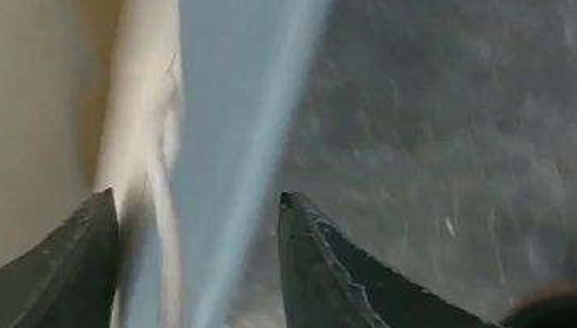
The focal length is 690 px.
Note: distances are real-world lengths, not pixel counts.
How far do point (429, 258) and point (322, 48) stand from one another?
122mm

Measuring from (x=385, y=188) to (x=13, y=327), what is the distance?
0.30 meters

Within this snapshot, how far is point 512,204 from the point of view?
13.94 inches

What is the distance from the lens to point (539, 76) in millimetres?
348

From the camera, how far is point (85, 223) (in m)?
0.12

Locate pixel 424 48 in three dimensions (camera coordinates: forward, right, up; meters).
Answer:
(0.361, 0.068, 0.059)

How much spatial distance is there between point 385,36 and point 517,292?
0.467ft

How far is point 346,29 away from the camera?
1.215 ft

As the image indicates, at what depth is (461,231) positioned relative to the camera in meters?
0.36

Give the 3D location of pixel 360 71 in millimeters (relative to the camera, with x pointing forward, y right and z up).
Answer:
(369, 37, 49)

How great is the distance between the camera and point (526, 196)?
352mm

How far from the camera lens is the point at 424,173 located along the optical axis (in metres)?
0.36

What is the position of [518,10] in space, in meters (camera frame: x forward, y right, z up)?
(0.349, 0.111, 0.075)

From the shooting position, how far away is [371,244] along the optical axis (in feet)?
1.22

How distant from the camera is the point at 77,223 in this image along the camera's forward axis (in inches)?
4.65

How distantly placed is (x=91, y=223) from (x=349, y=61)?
0.882 feet
